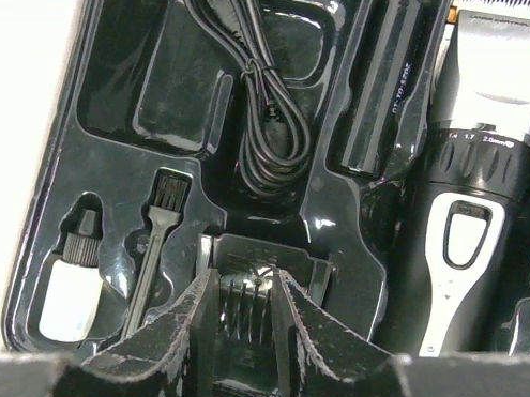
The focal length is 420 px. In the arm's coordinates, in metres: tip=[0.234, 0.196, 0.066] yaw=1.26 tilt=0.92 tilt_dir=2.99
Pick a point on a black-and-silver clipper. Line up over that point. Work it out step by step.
Black-and-silver clipper: pixel (499, 70)
Spot straight below the gripper: (249, 278)
Gap right in the picture ~ 0.090 m
Gap up in the picture ~ 0.073 m
Picture right, in the arm's axes = (cos(yaw), sin(yaw)) = (cos(1.26), sin(1.26)) = (0.306, 0.952)
Picture up, in the arm's axes = (-sin(yaw), cos(yaw)) = (-0.952, 0.306)
Move = gap right * picture right + gap up * picture up = 0.090 * (0.306, 0.952) + 0.073 * (-0.952, 0.306) = (-0.042, 0.108) m
Goal = tip + move = (0.234, 0.196) + (-0.042, 0.108) = (0.192, 0.304) m
Length of the move = sqrt((-0.042)**2 + 0.108**2) = 0.116 m
Lined up already (within 0.02 m)? 0.116 >= 0.02, so no
